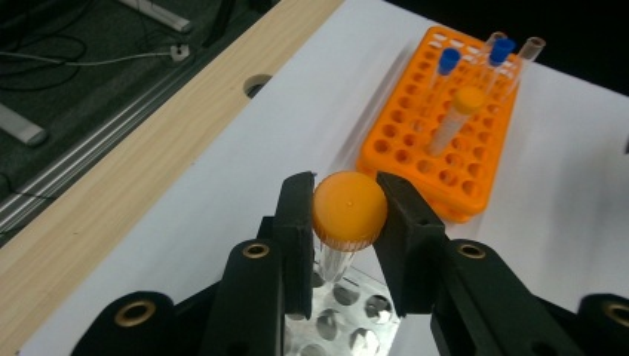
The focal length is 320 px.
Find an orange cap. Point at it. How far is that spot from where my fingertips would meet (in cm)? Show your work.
Where the fingertips would meet: at (343, 196), depth: about 11.2 cm
Orange cap: at (350, 200), depth: about 8.6 cm
Forward = object depth - fingertip depth = 8.6 - 11.2 = -2.6 cm
Right of the fingertips: about -0.1 cm
Down from the fingertips: about 0.0 cm
Total distance = sqrt(forward^2 + right^2 + down^2) = sqrt((-2.6)^2 + (-0.1)^2 + 0.0^2) = 2.6 cm
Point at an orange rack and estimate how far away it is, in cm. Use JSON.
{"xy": [451, 177], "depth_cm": 30.1}
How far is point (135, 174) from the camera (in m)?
0.35
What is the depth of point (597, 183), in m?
0.37
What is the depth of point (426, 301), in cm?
7.9
